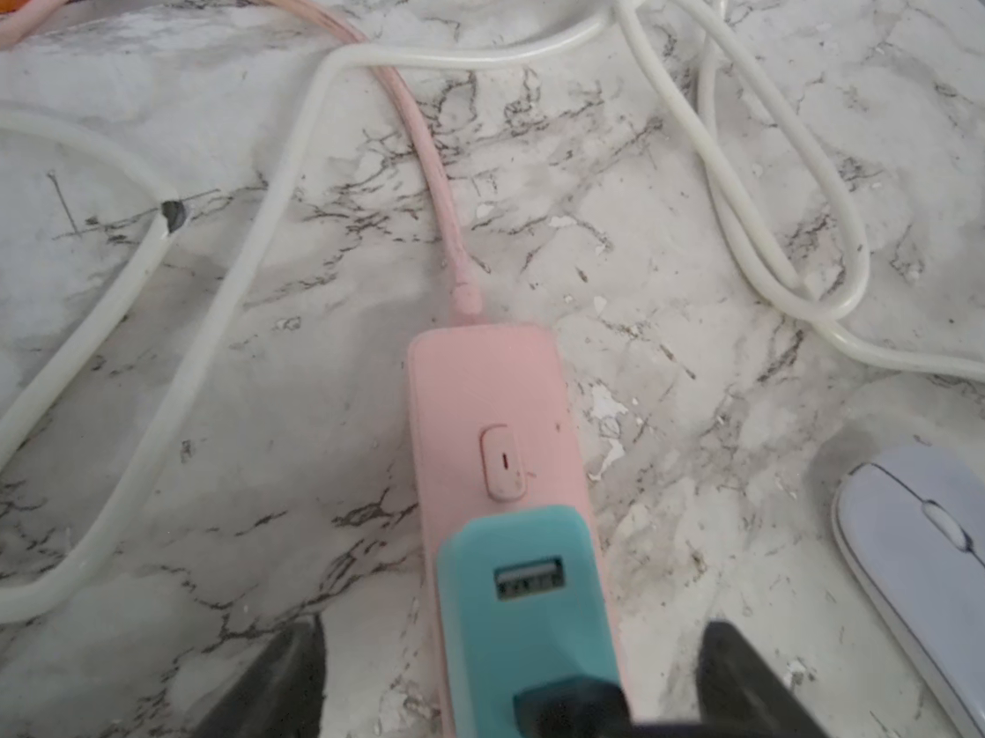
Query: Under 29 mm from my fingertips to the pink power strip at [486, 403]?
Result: nope
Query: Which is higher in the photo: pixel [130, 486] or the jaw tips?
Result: pixel [130, 486]
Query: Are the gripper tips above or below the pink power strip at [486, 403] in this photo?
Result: below
